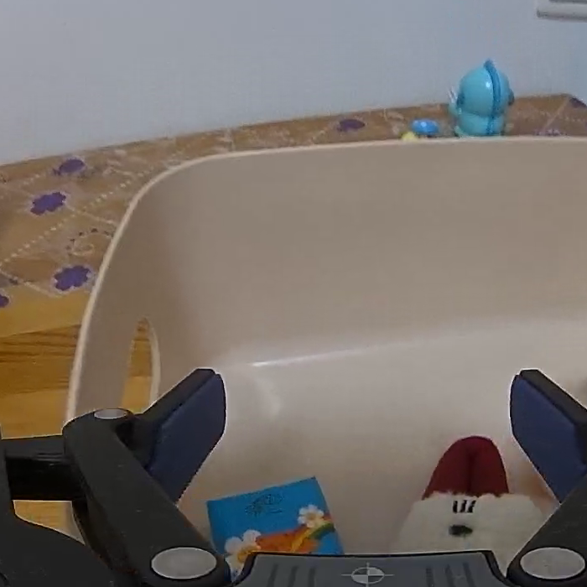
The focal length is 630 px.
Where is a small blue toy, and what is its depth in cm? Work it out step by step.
Location: (481, 100)
Endpoints: (452, 98), (512, 98)
Size in the image = 512 − 452 = 60 px
Real size ≈ 5.1 cm
Distance = focal length × real size ÷ size in the image = 630 × 5.1 ÷ 60 = 53.5 cm
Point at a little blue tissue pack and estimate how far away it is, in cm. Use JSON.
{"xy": [276, 526], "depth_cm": 21.9}
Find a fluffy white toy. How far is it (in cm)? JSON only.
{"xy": [469, 509], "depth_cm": 21.3}
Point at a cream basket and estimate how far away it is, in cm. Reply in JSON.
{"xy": [506, 220], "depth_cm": 29.8}
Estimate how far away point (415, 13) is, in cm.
55.2
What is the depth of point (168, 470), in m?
0.11
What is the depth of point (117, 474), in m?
0.08
